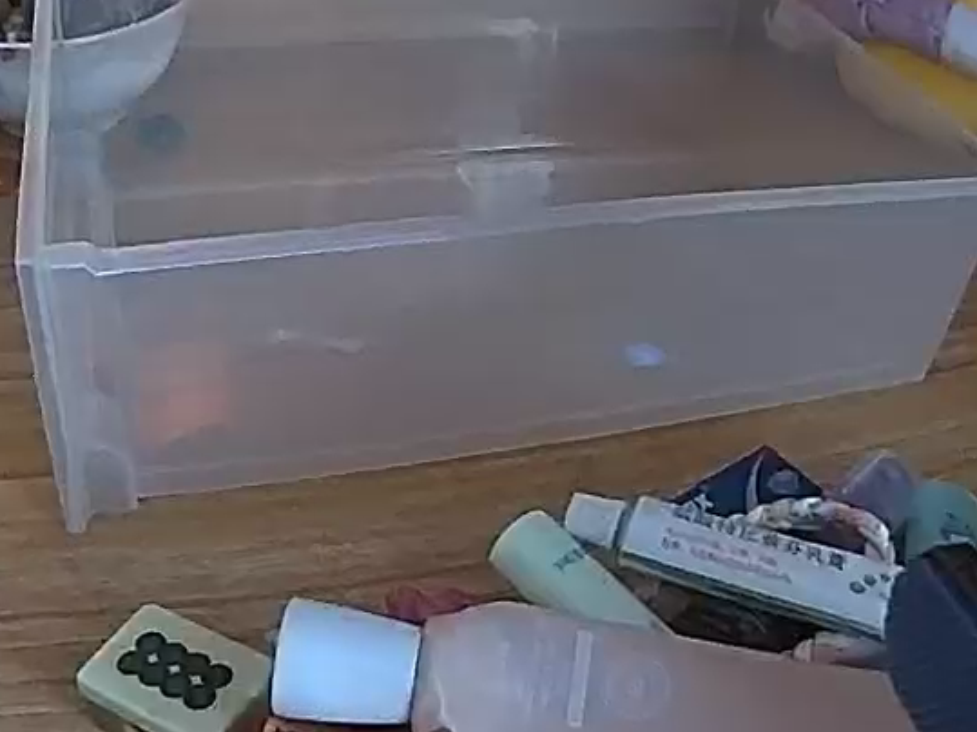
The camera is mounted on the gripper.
Is the breadth of the white cap located at [343, 667] smaller than 4 centimeters? Return a boolean.
True
Depth of the translucent plastic bin from the viewer?
Approx. 23 centimeters
How far into the scene is the white cap located at [343, 667], counting from the camera?
Approx. 17 centimeters
Estimate the distance that separates the white cap located at [343, 667] and the translucent plastic bin located at [405, 274].
Approx. 9 centimeters
